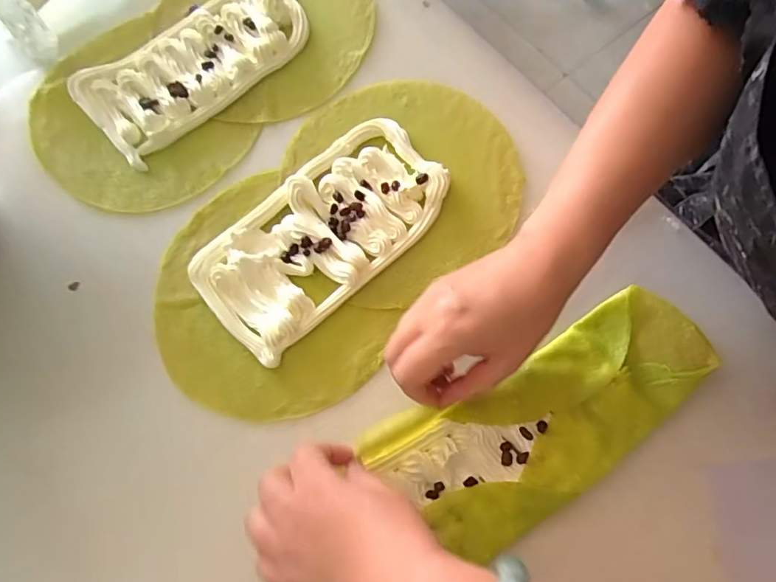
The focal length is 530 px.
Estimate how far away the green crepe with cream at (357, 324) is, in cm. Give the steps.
Edges: (182, 392), (476, 100)
Actual size ≈ 34.0 cm
Size in pixels = √((476 − 182)² + (392 − 100)²) = 414 px
Distance from the camera = focal length × actual size / size in pixels = 530 × 34.0 / 414 = 43.5 cm
